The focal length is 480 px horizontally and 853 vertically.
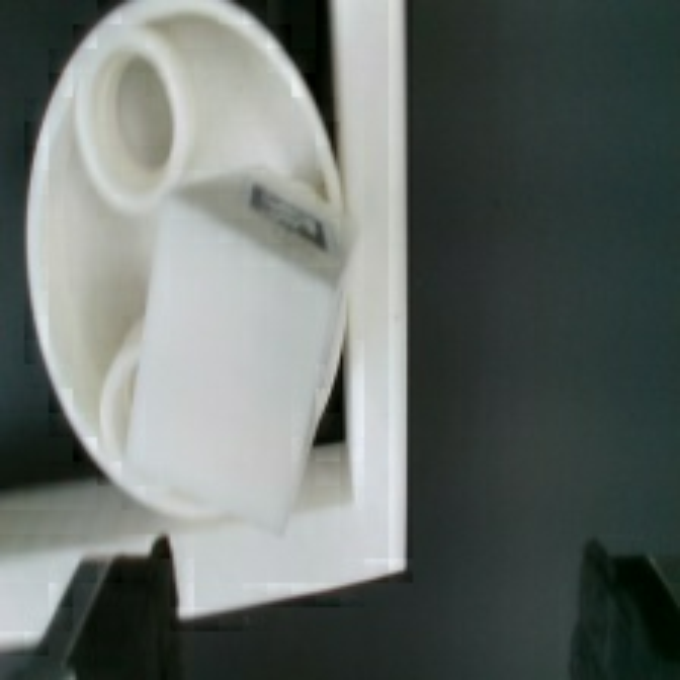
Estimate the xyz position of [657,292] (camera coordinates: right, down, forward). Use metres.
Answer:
(0.139, -0.010, 0.214)

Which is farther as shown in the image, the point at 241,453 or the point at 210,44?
the point at 210,44

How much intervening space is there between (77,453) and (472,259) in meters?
0.168

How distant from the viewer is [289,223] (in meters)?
0.124

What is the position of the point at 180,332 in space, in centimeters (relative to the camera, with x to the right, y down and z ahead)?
(-3.4, 0.0, 10.1)

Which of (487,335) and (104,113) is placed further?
(487,335)

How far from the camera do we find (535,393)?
21.6 cm

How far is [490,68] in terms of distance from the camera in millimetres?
188

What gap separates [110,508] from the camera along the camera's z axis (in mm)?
183

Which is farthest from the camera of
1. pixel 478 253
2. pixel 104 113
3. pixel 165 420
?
pixel 478 253

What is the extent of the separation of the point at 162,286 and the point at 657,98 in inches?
7.89

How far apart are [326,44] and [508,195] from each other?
0.269ft

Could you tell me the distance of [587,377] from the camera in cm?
21.8

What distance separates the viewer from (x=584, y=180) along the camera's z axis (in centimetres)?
20.1

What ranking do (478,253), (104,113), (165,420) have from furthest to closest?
(478,253), (104,113), (165,420)

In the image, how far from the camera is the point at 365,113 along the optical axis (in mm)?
156

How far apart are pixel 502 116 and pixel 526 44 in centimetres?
1.7

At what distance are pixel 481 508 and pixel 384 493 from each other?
0.209ft

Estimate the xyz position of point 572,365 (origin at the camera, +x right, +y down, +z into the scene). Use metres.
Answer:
(0.102, 0.008, 0.216)

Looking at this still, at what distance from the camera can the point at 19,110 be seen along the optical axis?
0.170 metres

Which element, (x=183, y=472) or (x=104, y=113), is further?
(x=104, y=113)

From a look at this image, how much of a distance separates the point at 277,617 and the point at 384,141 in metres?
0.133

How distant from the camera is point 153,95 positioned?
168mm
